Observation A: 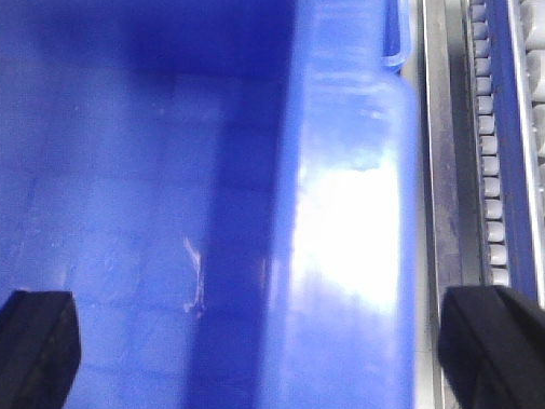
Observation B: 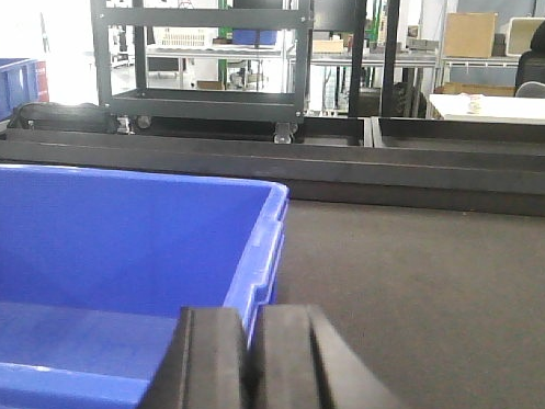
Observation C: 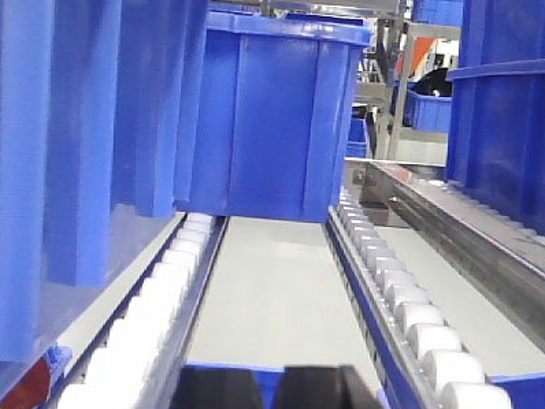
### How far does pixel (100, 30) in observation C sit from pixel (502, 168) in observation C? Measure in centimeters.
Roughly 61.2 cm in a straight line.

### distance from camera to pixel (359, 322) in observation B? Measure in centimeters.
Maybe 64.5 cm.

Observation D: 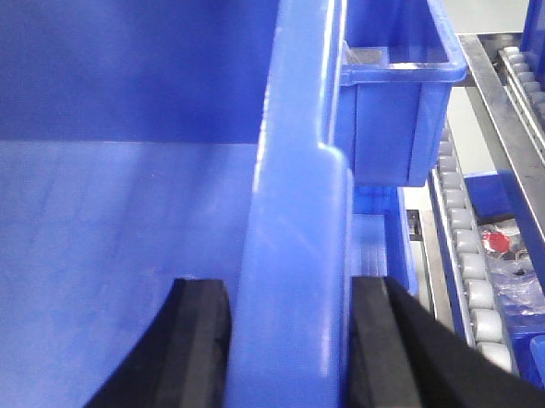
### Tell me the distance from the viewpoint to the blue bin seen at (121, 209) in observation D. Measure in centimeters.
Maybe 30.7 cm.

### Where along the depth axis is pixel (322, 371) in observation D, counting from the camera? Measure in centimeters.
Close to 8.5 cm.

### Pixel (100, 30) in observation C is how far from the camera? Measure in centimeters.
Looks like 26.7 cm.

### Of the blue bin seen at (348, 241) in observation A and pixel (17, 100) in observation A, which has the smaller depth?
Going with the blue bin seen at (348, 241) in observation A.

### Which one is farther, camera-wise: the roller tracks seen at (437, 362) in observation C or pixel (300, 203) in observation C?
pixel (300, 203) in observation C

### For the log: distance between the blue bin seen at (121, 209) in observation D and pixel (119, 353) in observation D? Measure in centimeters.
That's roughly 9.3 cm.

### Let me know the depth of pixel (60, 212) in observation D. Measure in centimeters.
Its depth is about 30.8 cm.

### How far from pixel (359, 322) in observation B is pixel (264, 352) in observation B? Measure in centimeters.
Estimated: 57.0 cm.

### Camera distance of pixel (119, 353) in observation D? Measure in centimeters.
The camera is 26.1 cm from pixel (119, 353) in observation D.

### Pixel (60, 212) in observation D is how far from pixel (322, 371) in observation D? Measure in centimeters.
It's about 27.0 cm.

